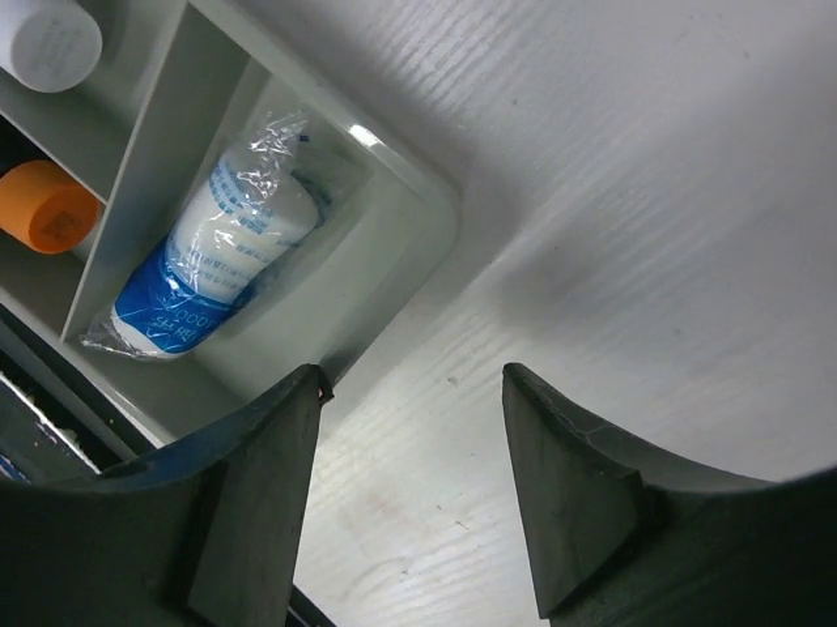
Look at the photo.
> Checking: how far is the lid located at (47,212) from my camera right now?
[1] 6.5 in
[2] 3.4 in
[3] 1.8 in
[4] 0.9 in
1
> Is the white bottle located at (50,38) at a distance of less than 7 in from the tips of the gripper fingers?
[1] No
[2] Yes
2
